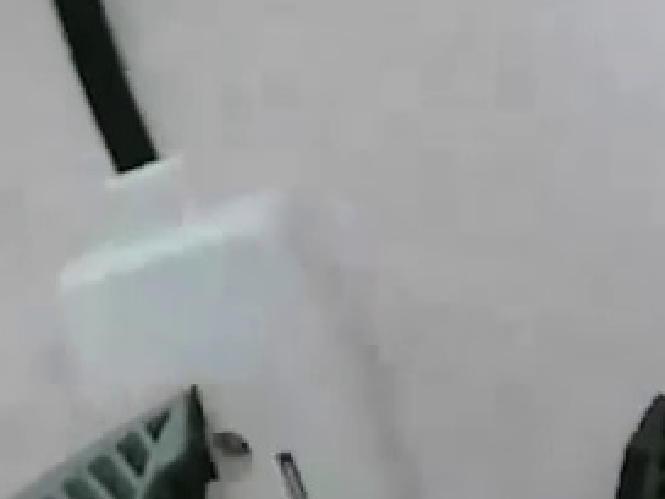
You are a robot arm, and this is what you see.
please estimate depth for the point at x=272, y=392
1: 0.30 meters 2: 0.14 meters

2: 0.14 meters

Determine whether the white outlet socket seen at x=240, y=338 is located at a distance greater than 0.07 meters from the camera.
1: Yes 2: No

1: Yes

In this picture, how far from the camera is the point at x=86, y=165?
1: 1.16 meters 2: 0.27 meters 3: 0.56 meters 4: 0.13 meters

4: 0.13 meters

Find the distance between the point at x=184, y=419 and the camera.
1: 0.09 meters 2: 0.13 meters

2: 0.13 meters

How far is the point at x=201, y=284 from where the picture was taken?
1: 0.24 meters 2: 0.04 meters 3: 0.13 meters 4: 0.07 meters

3: 0.13 meters

So how far away from us is the point at x=512, y=57 in this picture?
1: 0.05 meters 2: 0.13 meters 3: 0.21 meters 4: 0.08 meters

2: 0.13 meters

How much distance separates the camera from the point at x=573, y=316?
1: 0.14 meters 2: 0.06 meters 3: 0.30 meters 4: 0.03 meters

1: 0.14 meters

